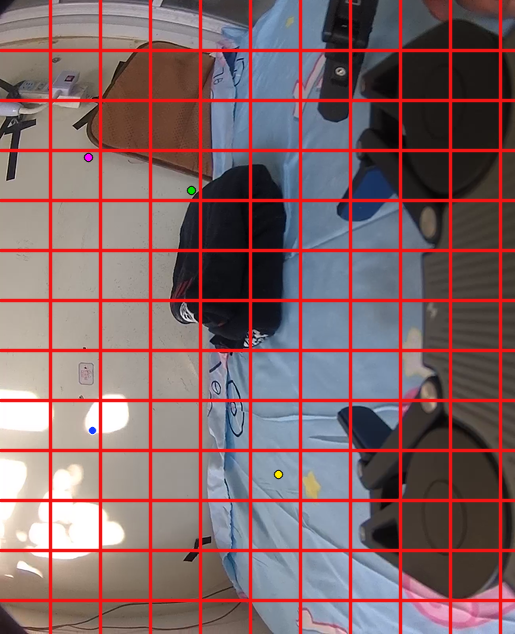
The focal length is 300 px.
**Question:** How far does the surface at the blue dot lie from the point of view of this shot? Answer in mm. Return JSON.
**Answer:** {"estimate_mm": 375}

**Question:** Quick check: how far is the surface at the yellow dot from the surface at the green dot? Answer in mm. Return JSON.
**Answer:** {"estimate_mm": 468}

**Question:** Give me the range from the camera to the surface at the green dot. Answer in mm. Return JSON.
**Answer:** {"estimate_mm": 488}

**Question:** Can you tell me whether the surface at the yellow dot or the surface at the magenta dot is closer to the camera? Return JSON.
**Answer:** {"estimate": "surface at the yellow dot"}

